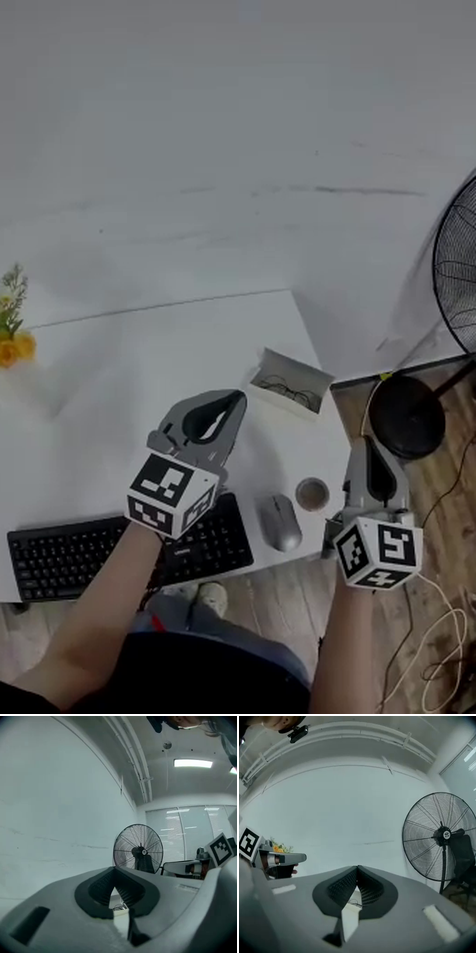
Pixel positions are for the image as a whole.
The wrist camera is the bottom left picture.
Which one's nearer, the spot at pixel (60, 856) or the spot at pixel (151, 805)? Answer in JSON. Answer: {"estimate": "spot at pixel (60, 856)"}
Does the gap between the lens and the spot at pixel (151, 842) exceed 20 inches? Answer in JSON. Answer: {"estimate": true}
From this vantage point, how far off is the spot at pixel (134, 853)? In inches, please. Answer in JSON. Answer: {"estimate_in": 36.4}
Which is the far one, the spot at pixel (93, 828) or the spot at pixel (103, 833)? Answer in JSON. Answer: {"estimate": "spot at pixel (103, 833)"}
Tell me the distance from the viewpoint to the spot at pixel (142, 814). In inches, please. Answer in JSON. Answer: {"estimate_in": 89.5}
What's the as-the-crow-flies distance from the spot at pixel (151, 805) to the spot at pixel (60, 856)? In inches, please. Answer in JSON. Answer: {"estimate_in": 104.8}
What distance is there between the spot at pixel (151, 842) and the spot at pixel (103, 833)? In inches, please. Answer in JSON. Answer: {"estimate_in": 29.0}
